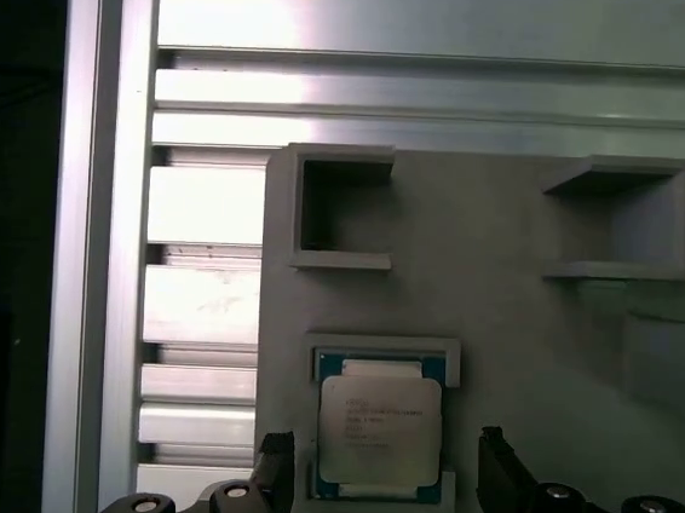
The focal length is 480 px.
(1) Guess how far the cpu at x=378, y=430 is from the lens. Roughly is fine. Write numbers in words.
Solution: Seventeen centimetres
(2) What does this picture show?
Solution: A gripper's two black fingers are on either side of a computer processor held in a grey fixture, which sits on a slotted metal surface.
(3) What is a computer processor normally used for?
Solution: It carries out the instructions and calculations that make a computer run.
